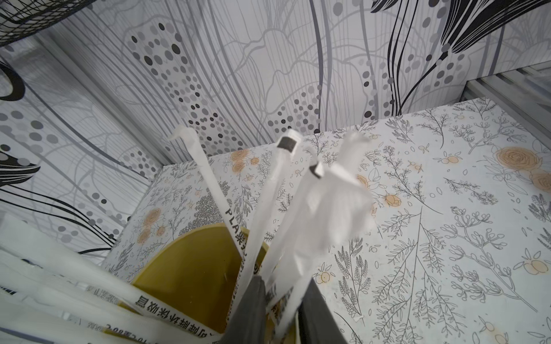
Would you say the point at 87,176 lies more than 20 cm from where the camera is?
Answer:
yep
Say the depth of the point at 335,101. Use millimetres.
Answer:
Approximately 420 mm.
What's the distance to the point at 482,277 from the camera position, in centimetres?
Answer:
Its depth is about 19.4 cm.
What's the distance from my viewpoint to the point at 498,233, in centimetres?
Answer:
Close to 21.2 cm.
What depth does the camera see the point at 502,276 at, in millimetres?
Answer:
190 mm or so.
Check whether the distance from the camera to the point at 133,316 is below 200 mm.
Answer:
yep
